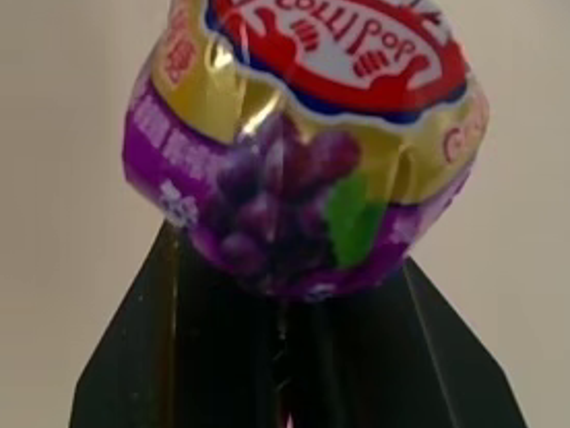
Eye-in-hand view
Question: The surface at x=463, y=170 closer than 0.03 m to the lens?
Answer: No.

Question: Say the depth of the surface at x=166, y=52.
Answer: ~0.071 m.

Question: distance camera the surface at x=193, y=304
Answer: ~0.072 m.

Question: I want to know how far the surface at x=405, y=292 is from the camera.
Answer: ~0.075 m.

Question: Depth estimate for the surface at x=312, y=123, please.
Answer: ~0.063 m.

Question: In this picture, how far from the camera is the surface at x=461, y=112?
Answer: ~0.070 m.

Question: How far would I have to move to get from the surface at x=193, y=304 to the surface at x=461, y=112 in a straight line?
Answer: ~0.028 m.

